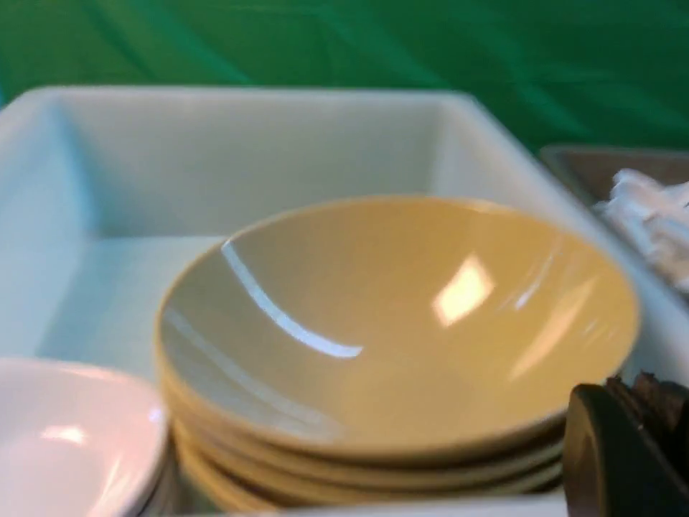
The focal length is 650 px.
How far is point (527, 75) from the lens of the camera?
71.8 centimetres

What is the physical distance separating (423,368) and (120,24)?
1.866 ft

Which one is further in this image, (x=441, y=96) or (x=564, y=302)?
(x=441, y=96)

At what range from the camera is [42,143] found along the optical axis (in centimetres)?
53.2

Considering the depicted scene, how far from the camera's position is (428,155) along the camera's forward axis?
61.3 centimetres

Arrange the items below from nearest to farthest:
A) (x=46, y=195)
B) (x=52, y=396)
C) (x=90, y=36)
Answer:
(x=52, y=396) → (x=46, y=195) → (x=90, y=36)

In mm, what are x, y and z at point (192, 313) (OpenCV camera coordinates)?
(-71, 26, 309)

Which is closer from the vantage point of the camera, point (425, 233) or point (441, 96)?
point (425, 233)

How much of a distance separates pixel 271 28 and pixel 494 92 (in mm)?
259

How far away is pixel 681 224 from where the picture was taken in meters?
0.53

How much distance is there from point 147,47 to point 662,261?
582 millimetres

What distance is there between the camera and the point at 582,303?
0.32 meters

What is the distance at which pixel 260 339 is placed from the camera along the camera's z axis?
33.8 cm

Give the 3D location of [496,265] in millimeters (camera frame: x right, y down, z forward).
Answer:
(87, 4, 369)

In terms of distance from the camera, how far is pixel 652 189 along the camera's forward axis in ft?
1.81

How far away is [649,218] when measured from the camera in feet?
1.78

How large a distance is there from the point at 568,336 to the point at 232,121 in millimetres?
392
